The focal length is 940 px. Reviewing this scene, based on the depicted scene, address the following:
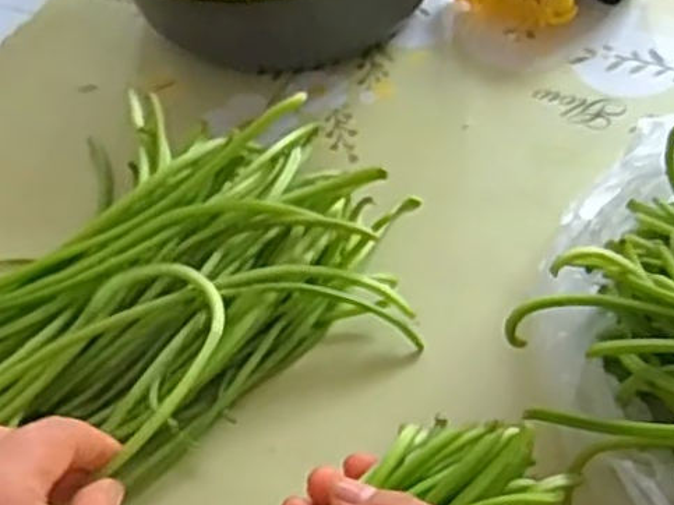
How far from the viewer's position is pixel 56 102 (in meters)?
0.611

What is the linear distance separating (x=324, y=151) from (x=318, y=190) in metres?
0.077

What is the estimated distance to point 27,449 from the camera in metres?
0.356

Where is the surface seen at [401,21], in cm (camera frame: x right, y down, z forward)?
(4.4, -14.6, 62.1)

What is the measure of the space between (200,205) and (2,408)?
0.426 feet

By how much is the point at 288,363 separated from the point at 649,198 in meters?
0.192

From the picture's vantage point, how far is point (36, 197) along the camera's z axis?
1.895 feet

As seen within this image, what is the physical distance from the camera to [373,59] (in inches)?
24.09

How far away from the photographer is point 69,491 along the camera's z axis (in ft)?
1.248

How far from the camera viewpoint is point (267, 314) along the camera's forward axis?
1.510 feet

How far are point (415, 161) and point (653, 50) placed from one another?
172 mm

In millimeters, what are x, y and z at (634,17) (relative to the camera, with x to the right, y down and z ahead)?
(193, -153, 601)

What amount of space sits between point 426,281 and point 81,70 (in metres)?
0.266

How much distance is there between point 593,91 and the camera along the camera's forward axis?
563 millimetres

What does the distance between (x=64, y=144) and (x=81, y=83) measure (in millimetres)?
48

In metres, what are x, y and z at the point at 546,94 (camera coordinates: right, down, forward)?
(0.127, -0.096, 0.567)

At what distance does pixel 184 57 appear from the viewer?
0.631 metres

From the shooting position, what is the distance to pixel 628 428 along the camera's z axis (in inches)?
14.06
